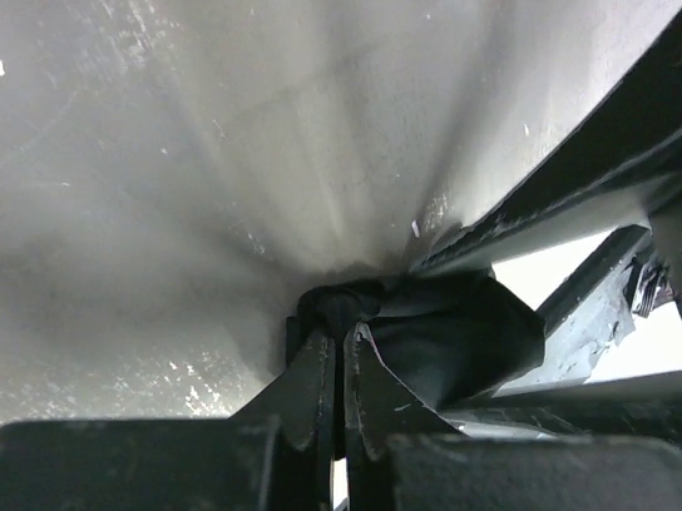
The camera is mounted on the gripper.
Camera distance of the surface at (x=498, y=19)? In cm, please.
15.0 cm
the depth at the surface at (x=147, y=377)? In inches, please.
4.8 in
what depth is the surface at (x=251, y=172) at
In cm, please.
11.6 cm
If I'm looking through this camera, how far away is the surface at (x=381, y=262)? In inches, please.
6.5 in
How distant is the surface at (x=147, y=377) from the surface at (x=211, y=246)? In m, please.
0.038 m
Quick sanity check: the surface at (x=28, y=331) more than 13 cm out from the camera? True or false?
false
